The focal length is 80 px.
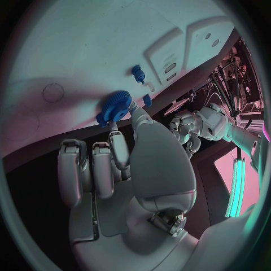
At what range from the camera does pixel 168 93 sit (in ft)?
0.893

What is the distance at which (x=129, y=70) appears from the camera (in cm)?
8.5

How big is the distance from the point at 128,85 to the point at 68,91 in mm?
88

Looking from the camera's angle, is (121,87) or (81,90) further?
(121,87)

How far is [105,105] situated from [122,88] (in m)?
0.035

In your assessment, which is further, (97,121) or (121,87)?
(97,121)

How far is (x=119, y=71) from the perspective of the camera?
0.080 meters

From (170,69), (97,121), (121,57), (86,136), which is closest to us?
(121,57)

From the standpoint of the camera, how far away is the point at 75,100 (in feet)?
0.244

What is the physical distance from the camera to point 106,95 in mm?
107

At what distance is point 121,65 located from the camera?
0.238 ft

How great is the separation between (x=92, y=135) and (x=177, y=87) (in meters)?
0.362

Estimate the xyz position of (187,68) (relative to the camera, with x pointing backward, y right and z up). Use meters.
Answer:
(-0.123, 0.125, 0.124)

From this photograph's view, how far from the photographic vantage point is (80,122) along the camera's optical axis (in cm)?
12.3

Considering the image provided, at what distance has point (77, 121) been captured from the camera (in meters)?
0.115

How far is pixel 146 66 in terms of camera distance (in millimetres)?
91

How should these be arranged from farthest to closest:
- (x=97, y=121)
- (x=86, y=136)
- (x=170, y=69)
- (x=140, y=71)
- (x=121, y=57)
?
(x=86, y=136) → (x=97, y=121) → (x=170, y=69) → (x=140, y=71) → (x=121, y=57)

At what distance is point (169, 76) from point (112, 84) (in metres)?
0.117

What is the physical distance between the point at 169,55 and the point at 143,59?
3.8 centimetres

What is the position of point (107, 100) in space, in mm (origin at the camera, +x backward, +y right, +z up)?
(-113, -40, 46)

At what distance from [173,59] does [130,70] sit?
70 millimetres

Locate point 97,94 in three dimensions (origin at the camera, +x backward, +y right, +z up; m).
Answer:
(-0.092, -0.049, 0.046)

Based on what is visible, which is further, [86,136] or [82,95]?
[86,136]
